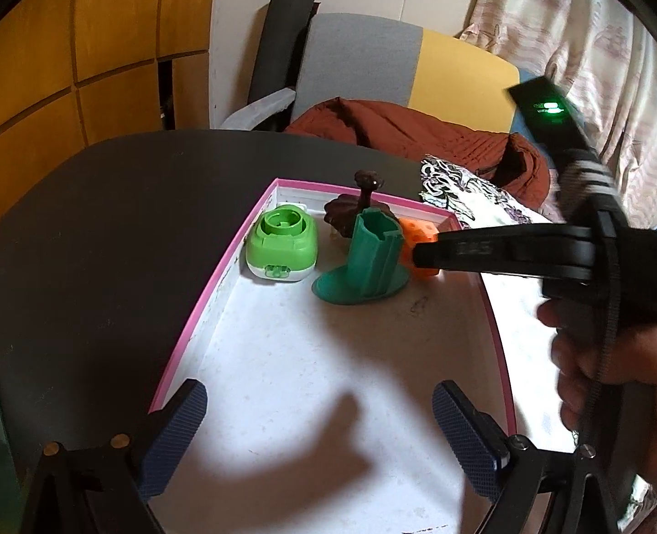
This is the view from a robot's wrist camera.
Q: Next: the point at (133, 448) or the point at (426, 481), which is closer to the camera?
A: the point at (133, 448)
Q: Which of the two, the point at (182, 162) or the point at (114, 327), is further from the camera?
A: the point at (182, 162)
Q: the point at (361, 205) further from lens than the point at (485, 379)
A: yes
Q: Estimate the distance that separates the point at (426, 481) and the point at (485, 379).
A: 0.078m
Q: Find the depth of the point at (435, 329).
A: 0.194m
